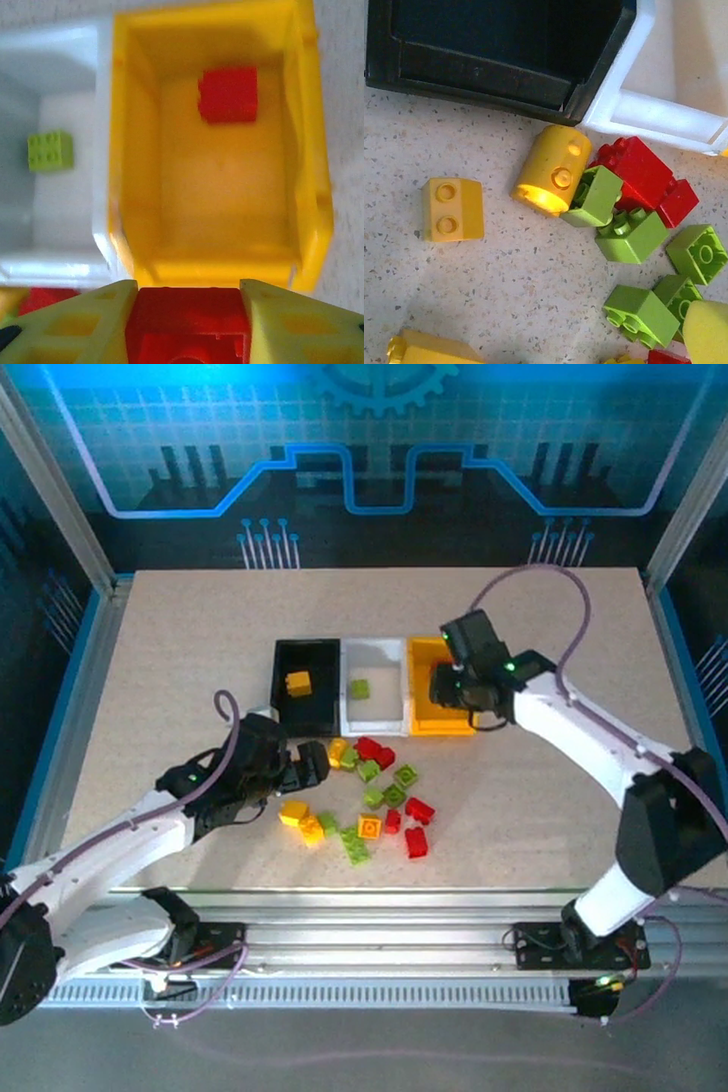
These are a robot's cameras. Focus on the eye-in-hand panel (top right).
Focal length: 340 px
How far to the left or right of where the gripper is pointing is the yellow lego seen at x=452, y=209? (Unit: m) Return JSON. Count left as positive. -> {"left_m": 0.032}
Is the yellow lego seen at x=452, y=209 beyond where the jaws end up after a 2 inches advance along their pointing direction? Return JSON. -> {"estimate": true}
